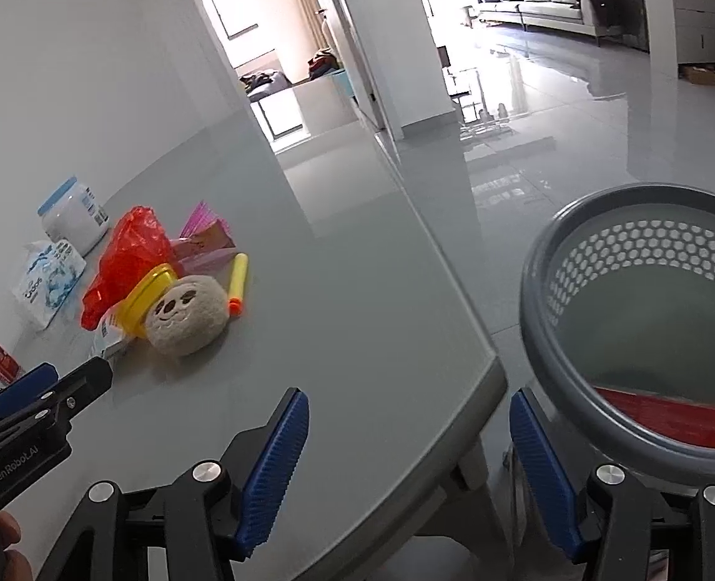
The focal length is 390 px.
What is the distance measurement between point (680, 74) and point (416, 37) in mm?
2344

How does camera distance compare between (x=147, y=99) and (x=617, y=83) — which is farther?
(x=617, y=83)

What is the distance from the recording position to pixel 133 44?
1.514 meters

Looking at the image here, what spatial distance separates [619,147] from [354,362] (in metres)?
2.031

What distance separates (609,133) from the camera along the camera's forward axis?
5.465ft

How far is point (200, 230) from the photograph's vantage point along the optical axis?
0.355 metres

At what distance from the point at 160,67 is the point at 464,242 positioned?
1.959m

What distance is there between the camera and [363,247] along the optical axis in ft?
1.002

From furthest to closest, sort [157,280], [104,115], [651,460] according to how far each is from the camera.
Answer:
[104,115] → [157,280] → [651,460]

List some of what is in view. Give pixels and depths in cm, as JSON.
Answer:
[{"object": "red box", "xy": [669, 417], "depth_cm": 24.7}]

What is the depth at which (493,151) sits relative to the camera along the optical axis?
187.4cm

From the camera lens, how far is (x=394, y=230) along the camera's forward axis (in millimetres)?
308

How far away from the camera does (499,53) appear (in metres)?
3.434

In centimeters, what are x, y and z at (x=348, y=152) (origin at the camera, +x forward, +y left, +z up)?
(46.8, 1.5, 17.5)

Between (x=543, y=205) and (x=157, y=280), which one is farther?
(x=543, y=205)

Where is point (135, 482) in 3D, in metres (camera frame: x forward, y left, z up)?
(0.221, 0.167, -0.135)

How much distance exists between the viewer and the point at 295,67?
518.3 cm

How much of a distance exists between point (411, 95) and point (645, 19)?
2.830 m
